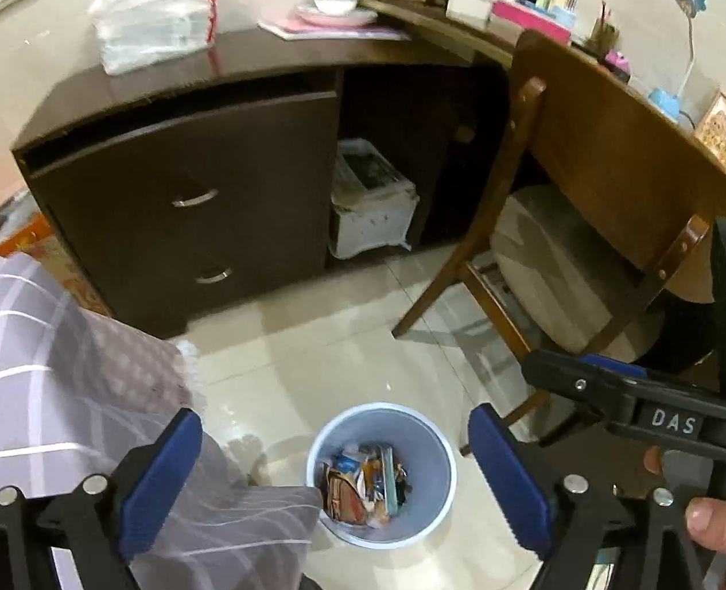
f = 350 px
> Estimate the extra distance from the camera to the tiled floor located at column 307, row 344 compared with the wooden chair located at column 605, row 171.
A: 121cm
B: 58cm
B
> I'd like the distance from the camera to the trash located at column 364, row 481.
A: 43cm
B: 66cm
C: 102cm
B
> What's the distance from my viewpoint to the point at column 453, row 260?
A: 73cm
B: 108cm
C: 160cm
A
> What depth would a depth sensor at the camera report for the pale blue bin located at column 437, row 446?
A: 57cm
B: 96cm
A
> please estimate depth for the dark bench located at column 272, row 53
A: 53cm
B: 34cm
A
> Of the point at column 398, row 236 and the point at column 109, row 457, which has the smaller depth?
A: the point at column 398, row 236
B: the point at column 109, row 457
B
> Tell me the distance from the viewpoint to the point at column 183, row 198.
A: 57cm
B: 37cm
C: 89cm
A
